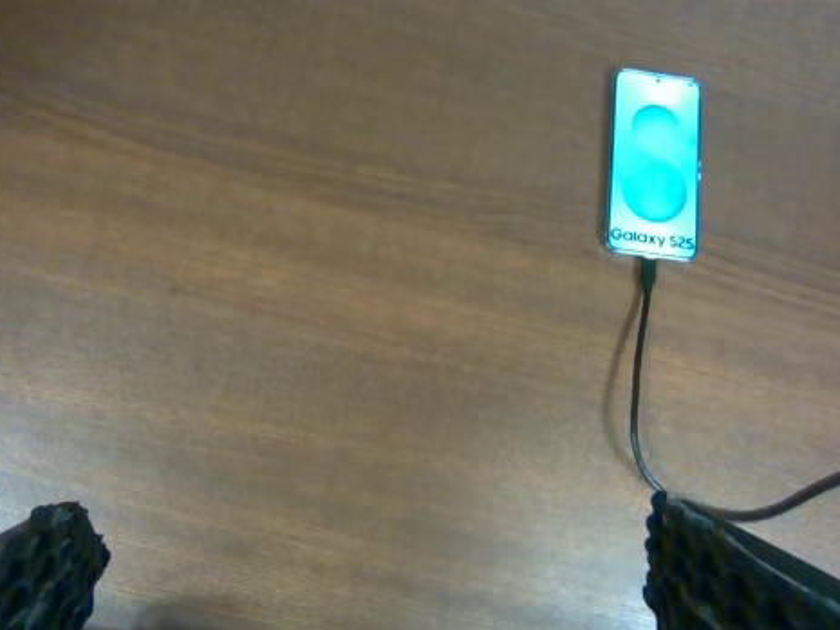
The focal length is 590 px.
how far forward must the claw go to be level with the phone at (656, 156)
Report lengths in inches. 15.1in
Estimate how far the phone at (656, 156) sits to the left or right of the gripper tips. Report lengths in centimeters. right 21.1cm
